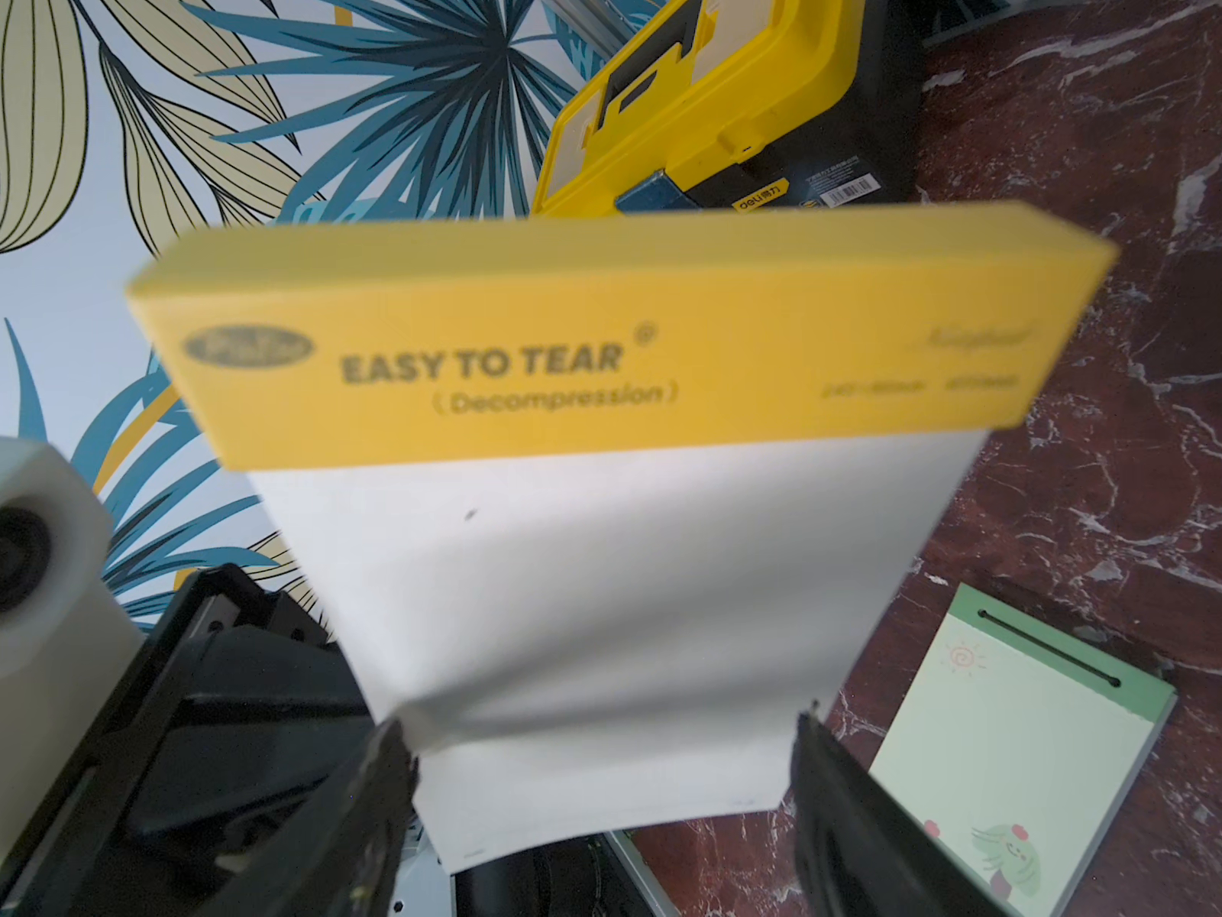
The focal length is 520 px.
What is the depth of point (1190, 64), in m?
0.31
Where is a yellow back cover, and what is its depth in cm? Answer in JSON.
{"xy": [410, 341], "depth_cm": 5.1}
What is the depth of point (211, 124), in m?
0.46
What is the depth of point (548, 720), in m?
0.10
